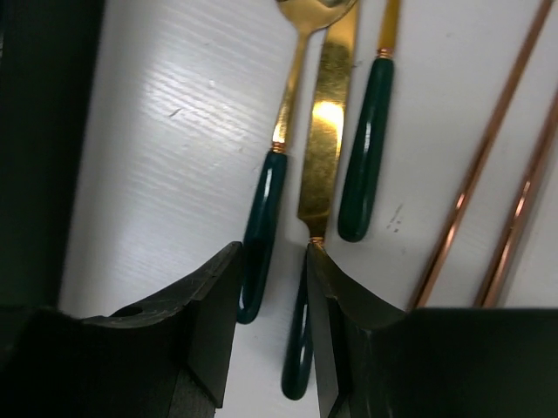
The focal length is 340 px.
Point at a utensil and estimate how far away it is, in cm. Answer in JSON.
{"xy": [363, 171], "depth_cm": 15.2}
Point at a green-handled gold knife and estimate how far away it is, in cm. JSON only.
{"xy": [336, 63], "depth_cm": 15.2}
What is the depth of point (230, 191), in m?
0.167
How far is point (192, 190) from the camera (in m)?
0.168
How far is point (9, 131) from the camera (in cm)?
12.3
